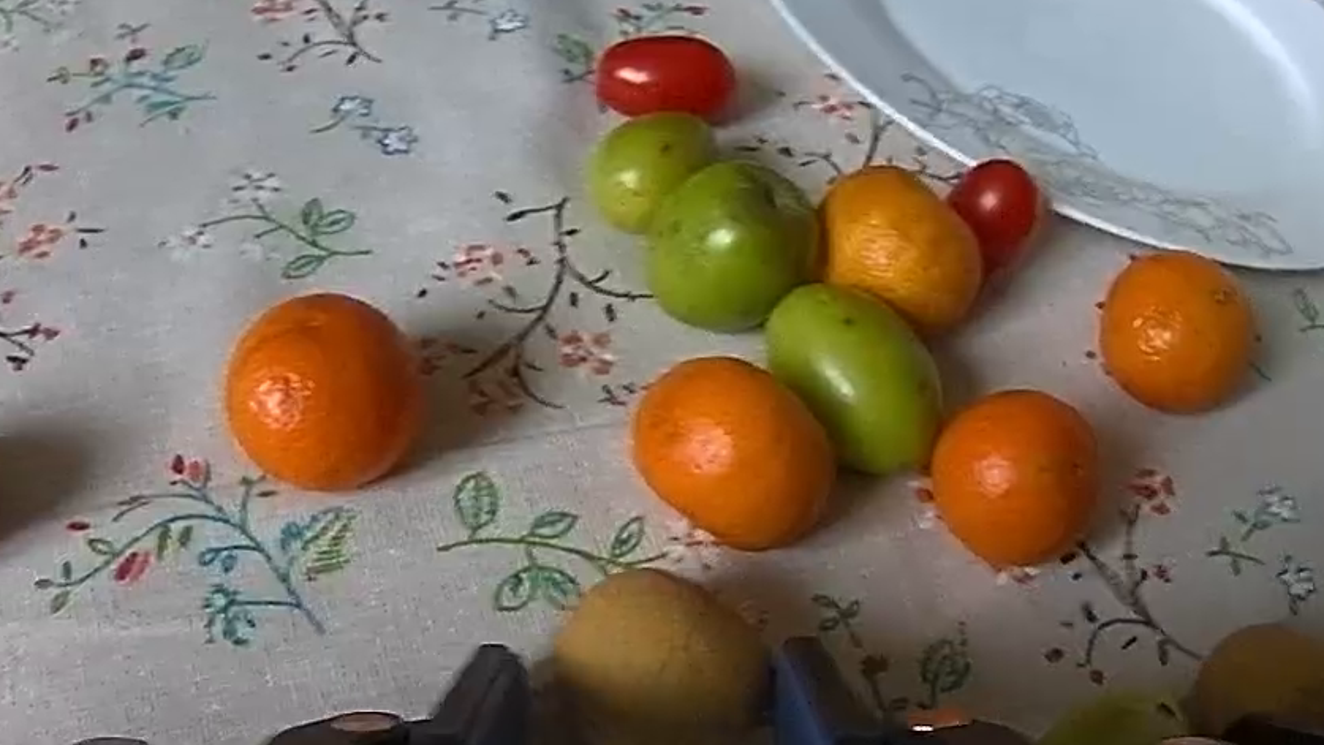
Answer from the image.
(1) In this wrist-camera shot, is the lone orange located at (325, 391) to the right or the left of the kiwi?
A. left
B. right
Solution: A
(2) The kiwi remains still. In the picture, must the lone orange located at (325, 391) travel down or up to get to it?
A. down
B. up
Solution: A
(3) is the lone orange located at (325, 391) less than 6.3 centimeters across
A. No
B. Yes
Solution: B
